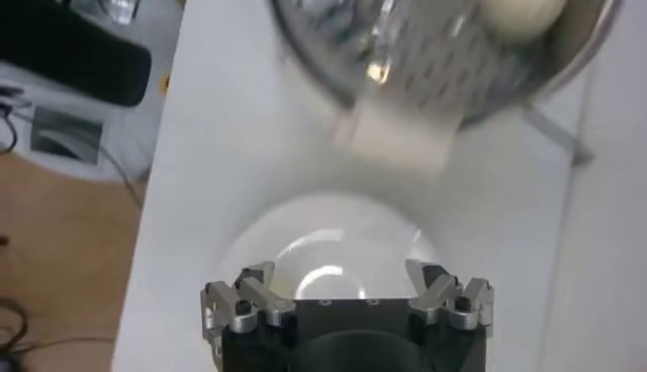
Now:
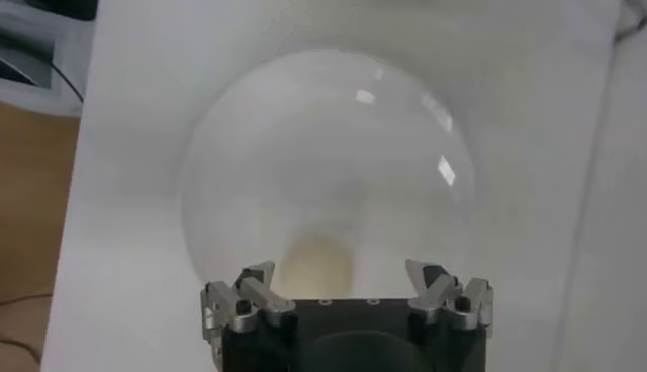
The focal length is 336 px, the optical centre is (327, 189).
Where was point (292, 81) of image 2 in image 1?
[298, 213]
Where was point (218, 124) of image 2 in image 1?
[240, 250]
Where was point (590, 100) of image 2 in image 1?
[554, 211]
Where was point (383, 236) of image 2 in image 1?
hidden
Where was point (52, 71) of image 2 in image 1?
[99, 150]
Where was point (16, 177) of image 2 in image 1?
[63, 232]
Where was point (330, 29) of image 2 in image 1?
[328, 168]
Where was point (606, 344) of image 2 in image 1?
out of view
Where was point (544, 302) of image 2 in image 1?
out of view
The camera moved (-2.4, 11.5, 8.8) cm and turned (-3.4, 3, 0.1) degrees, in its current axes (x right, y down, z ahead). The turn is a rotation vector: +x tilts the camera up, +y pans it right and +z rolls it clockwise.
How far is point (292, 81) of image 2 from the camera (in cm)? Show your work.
Match in image 1: (298, 213)
Lens distortion: small
With the camera's turn undone = (298, 213) rotated by (3.4, -3, -0.1) degrees = (280, 193)
Parallax in y = 193 - 81 = 112 px
Pixels from centre = 193 - 189 = 4 px
Depth = (focal length * move down - pixels from centre * move ahead) / parallax = (336 * 11.5 - 4 * 8.8) / 112 = (3864 - 35.2) / 112 = 3828.8 / 112 = 34.2 cm
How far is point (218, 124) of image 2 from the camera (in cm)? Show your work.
Match in image 1: (240, 250)
Lens distortion: small
With the camera's turn undone = (240, 250) rotated by (3.4, -3, -0.1) degrees = (222, 231)
Parallax in y = 231 - 124 = 107 px
Pixels from centre = 231 - 189 = 42 px
Depth = (focal length * move down - pixels from centre * move ahead) / parallax = (336 * 11.5 - 42 * 8.8) / 107 = (3864 - 369.6) / 107 = 3494.4 / 107 = 32.7 cm
